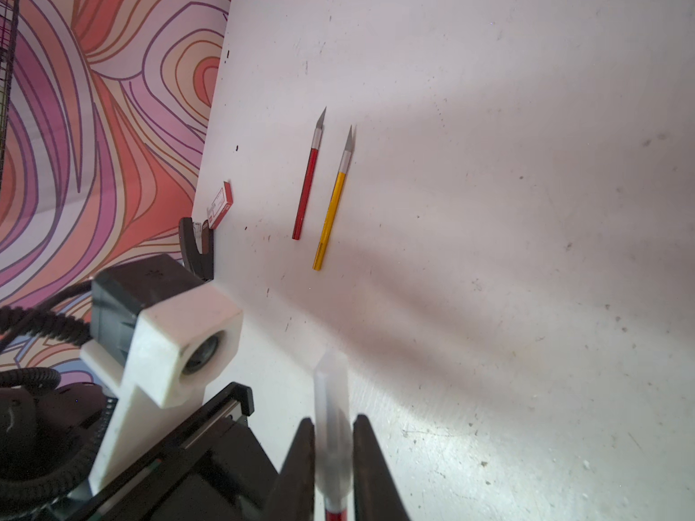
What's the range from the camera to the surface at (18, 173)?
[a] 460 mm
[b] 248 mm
[a] 460 mm
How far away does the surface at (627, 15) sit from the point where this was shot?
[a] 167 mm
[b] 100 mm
[a] 167 mm
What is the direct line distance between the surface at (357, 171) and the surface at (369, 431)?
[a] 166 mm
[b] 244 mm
[b] 244 mm
